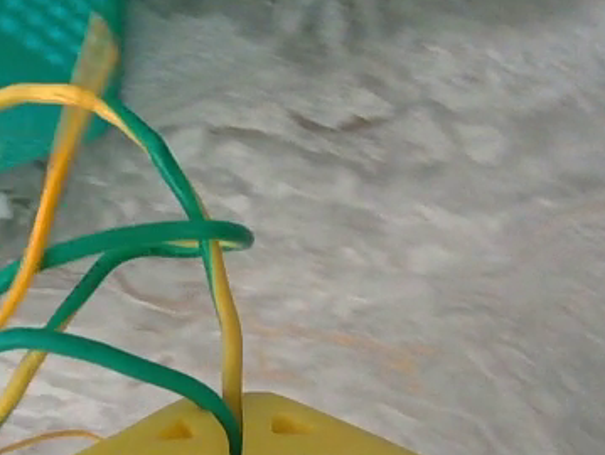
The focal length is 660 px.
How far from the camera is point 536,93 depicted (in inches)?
7.74

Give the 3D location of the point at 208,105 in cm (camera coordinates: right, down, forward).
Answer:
(-3.9, -5.1, 26.8)

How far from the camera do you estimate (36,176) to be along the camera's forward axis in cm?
32.5

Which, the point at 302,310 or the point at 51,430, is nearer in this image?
the point at 302,310

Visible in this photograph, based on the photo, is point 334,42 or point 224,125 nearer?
point 334,42

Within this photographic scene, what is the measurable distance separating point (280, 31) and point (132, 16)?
0.312 ft

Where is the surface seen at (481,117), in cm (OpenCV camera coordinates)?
(5.4, -3.4, 20.4)

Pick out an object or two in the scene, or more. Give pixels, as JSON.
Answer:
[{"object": "yellow cable", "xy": [198, 233]}]

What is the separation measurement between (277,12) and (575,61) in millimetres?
115

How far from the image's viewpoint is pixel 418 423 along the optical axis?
19.7 cm

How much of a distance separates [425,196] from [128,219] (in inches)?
5.27

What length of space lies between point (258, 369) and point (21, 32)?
0.503ft

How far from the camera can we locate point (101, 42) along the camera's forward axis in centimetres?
28.2

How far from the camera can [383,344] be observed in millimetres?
207

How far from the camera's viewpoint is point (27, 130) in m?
0.262

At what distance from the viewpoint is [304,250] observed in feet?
0.751

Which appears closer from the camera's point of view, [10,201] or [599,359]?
[599,359]

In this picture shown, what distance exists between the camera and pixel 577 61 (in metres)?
0.192
